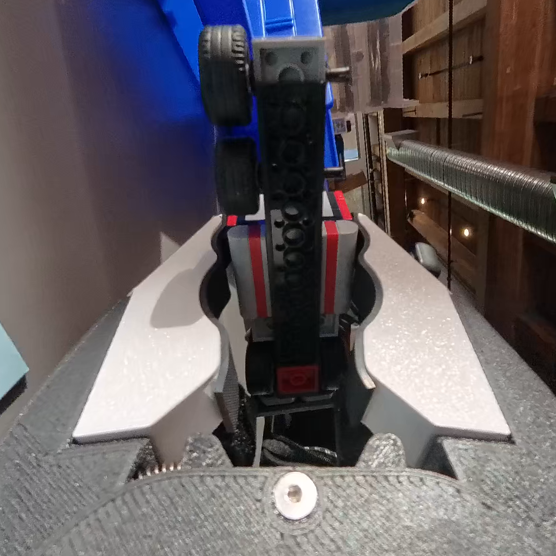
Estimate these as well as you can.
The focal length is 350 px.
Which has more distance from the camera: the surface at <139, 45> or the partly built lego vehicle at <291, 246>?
the surface at <139, 45>
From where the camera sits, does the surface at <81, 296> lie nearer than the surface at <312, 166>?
no
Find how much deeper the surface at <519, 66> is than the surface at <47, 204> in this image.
296.3 centimeters
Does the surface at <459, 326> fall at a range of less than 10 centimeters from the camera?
yes
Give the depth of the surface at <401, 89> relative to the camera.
158.5 centimeters
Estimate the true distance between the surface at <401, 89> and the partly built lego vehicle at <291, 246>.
182.3 centimeters
